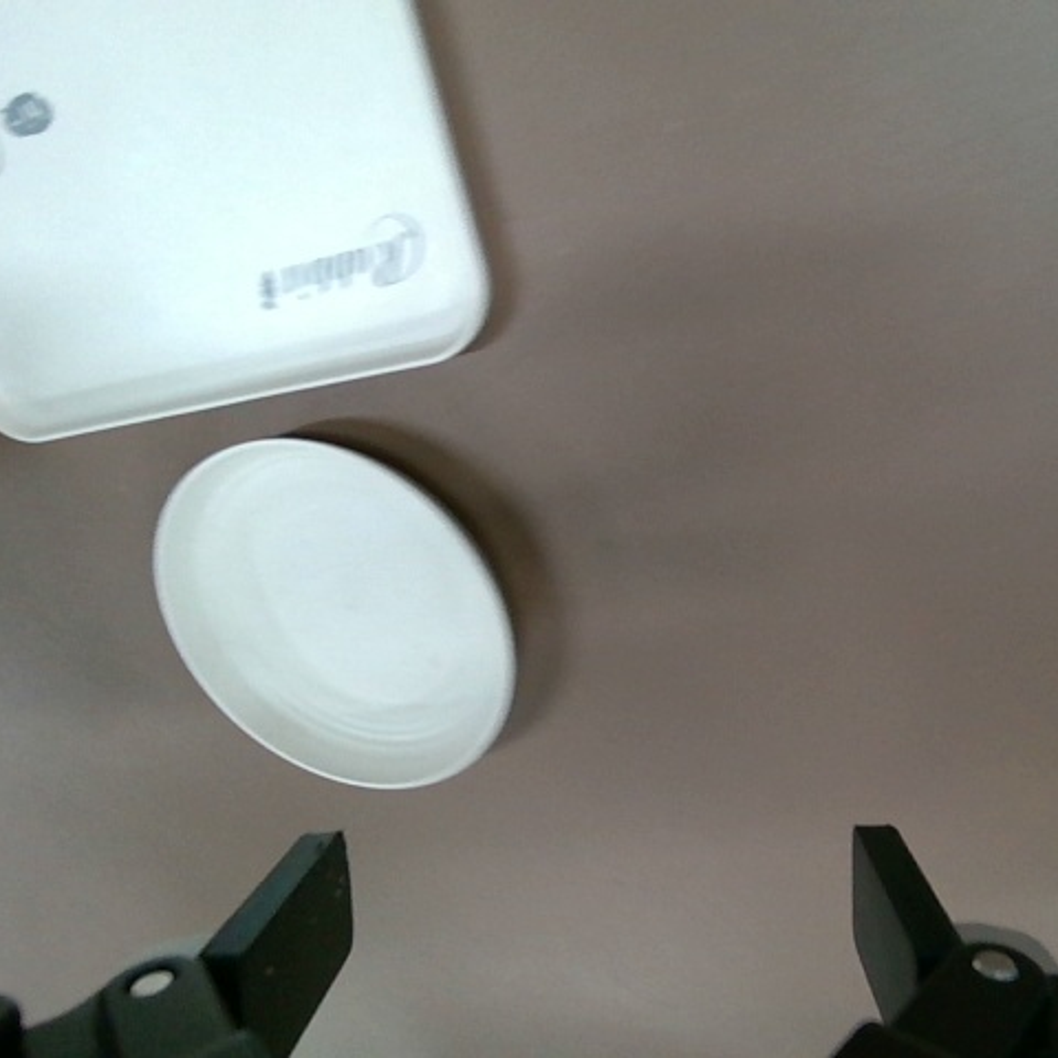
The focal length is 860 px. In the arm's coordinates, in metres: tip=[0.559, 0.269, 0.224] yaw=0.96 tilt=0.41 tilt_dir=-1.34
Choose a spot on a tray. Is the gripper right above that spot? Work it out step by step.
Tray: pixel (188, 219)
Where the gripper would land: (771, 468)
Offset right in the image ≈ -0.265 m
Offset up in the image ≈ 0.099 m
Image right, in the arm's axes = (cos(yaw), sin(yaw)) = (cos(0.96), sin(0.96)) = (0.574, 0.819)
Image up, in the arm's axes = (-sin(yaw), cos(yaw)) = (-0.819, 0.574)
Move = offset right · image right + offset up · image up = -0.265 · (0.574, 0.819) + 0.099 · (-0.819, 0.574) = (-0.233, -0.160) m
New position = tip + move = (0.559, 0.269) + (-0.233, -0.160) = (0.326, 0.109) m
Distance to move = √((-0.233)² + (-0.160)²) = 0.283 m
Lined up (within 0.02 m)? 0.283 ≥ 0.02, so no
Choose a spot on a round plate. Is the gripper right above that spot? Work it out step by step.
Round plate: pixel (333, 611)
Where the gripper would land: (771, 468)
Offset right in the image ≈ -0.227 m
Offset up in the image ≈ -0.097 m
Image right, in the arm's axes = (cos(yaw), sin(yaw)) = (cos(0.96), sin(0.96)) = (0.574, 0.819)
Image up, in the arm's axes = (-sin(yaw), cos(yaw)) = (-0.819, 0.574)
Move = offset right · image right + offset up · image up = -0.227 · (0.574, 0.819) + (-0.097) · (-0.819, 0.574) = (-0.051, -0.242) m
New position = tip + move = (0.559, 0.269) + (-0.051, -0.242) = (0.508, 0.027) m
Distance to move = √((-0.051)² + (-0.242)²) = 0.247 m
Lined up (within 0.02 m)? 0.247 ≥ 0.02, so no
